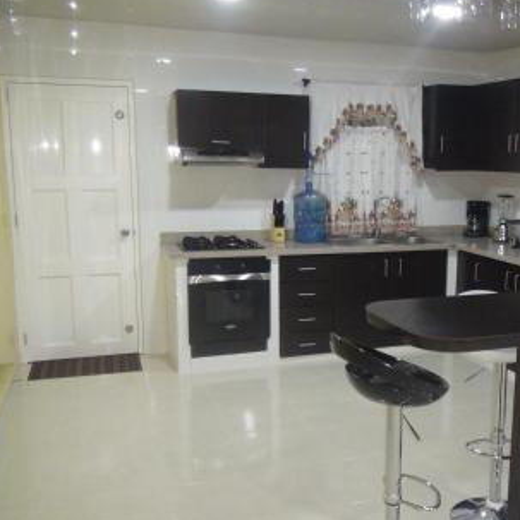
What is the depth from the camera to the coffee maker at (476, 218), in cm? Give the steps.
Edge pixels: (477, 200), (477, 237)
True span parallel to the image plane ≈ 33.1 cm
Span in pixels = 237 - 200 = 37 px
Focal length ≈ 670 px
Distance from the camera = focal length · true span / span in pixels = 670 · 33.1 / 37 = 599.4 cm
